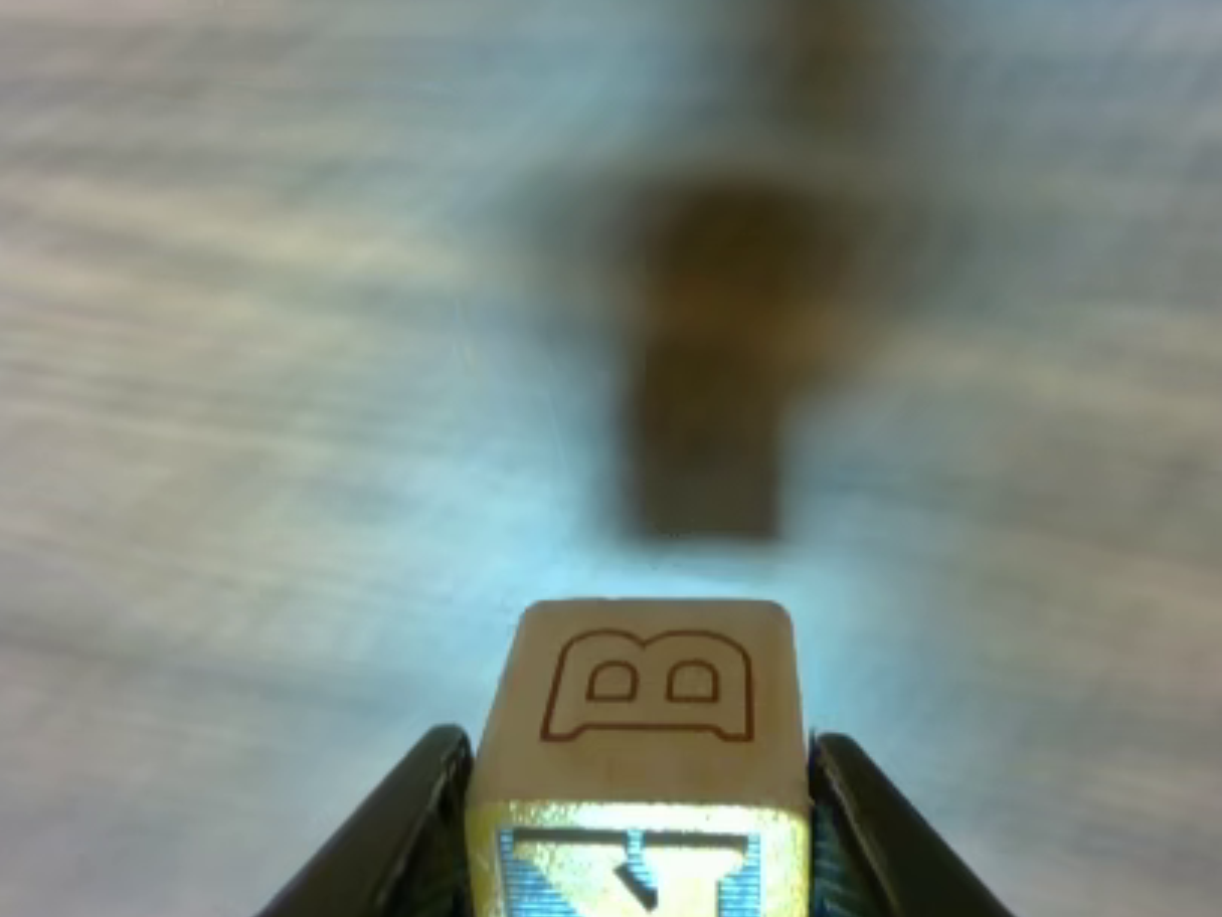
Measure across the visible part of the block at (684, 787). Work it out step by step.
True size ~ 2.8 cm
Edge pixels: (469, 787), (804, 787)
Size in pixels = 804 - 469 = 335 px
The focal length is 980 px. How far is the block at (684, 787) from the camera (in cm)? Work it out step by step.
Distance from the camera = focal length * true size / size in pixels = 980 * 2.8 / 335 = 8.2 cm
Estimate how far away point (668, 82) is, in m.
0.106
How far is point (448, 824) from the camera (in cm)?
8.0
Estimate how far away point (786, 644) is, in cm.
9.9
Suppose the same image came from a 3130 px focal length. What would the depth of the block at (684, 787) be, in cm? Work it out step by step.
Distance from the camera = focal length * true size / size in pixels = 3130 * 2.8 / 335 = 26.2 cm
